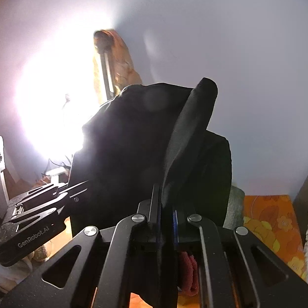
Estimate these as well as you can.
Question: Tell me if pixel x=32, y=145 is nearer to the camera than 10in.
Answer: No.

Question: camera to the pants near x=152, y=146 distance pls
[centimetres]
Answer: 13.8cm.

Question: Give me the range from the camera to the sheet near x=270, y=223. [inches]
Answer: 12.6in.

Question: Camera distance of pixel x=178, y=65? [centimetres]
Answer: 28.7cm.

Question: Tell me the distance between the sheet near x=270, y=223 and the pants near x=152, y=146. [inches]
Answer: 17.5in.

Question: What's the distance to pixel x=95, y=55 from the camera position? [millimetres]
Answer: 285mm.

